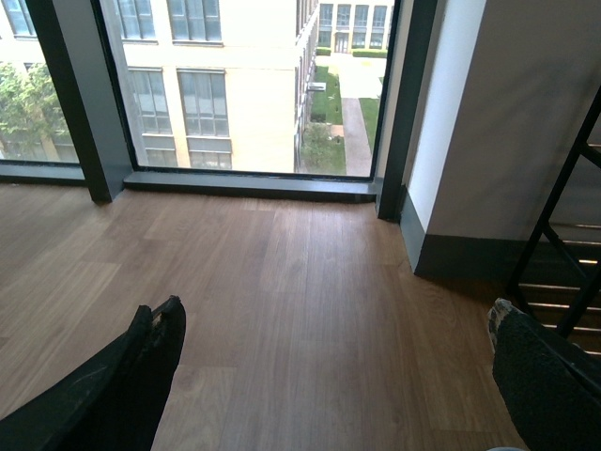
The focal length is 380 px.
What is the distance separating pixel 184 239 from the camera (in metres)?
0.973

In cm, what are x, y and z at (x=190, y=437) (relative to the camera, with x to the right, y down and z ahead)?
(-16.2, 30.5, 54.9)

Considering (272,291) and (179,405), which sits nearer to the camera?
(179,405)

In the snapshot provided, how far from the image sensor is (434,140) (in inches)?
30.48

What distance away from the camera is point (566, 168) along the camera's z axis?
0.641 metres

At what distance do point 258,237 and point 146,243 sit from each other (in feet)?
0.947

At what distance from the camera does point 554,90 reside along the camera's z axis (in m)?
0.605

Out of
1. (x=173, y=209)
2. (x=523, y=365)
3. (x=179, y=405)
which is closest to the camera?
(x=523, y=365)

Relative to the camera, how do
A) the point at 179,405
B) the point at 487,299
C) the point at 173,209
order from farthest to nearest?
the point at 173,209 → the point at 487,299 → the point at 179,405

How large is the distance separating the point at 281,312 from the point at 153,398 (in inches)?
26.86

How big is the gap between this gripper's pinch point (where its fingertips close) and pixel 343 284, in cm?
72.9

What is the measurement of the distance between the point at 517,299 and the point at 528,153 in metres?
0.308

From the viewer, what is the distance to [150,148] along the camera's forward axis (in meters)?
1.316

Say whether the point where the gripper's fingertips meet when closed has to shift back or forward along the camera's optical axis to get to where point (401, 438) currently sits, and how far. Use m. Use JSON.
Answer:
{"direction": "forward", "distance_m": 0.449}

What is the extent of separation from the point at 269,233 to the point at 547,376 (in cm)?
92.2

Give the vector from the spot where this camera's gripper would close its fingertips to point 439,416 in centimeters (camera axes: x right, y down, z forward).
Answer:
(20.8, 26.7, 47.6)

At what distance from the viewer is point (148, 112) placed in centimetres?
124.4

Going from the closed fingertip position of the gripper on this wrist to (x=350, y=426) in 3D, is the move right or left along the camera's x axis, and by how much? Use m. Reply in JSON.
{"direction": "right", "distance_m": 0.068}

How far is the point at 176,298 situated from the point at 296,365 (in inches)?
23.61

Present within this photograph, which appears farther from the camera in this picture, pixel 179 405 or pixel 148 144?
pixel 148 144

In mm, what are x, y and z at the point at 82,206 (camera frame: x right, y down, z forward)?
(-668, -76, 1141)

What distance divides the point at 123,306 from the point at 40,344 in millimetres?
151

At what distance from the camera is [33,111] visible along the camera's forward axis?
1258 mm

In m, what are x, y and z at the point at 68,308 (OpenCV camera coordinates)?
(-0.476, 0.159, 0.763)

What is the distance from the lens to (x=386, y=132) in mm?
1048

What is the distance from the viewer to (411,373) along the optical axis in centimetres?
63.9
